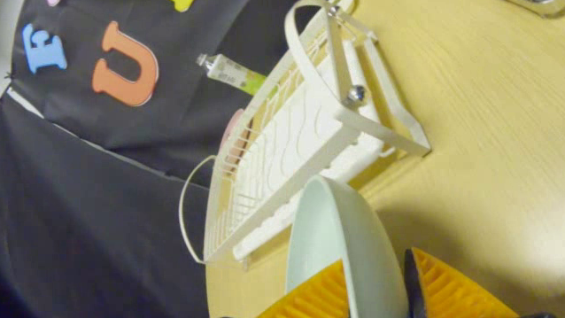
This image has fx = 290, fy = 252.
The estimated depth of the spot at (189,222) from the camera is 105.0 cm.
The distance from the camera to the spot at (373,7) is 40.0 cm.
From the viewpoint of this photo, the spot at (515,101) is 13.7 cm away.
